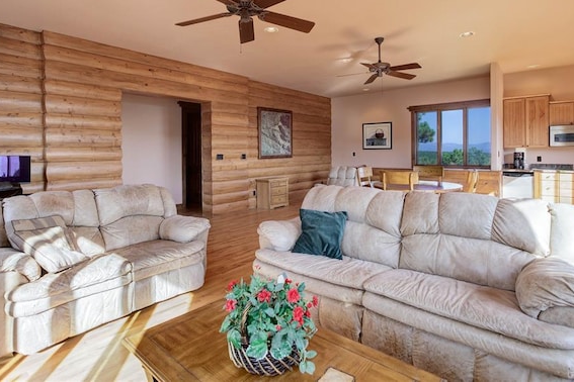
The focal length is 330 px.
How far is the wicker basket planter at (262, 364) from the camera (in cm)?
136.4
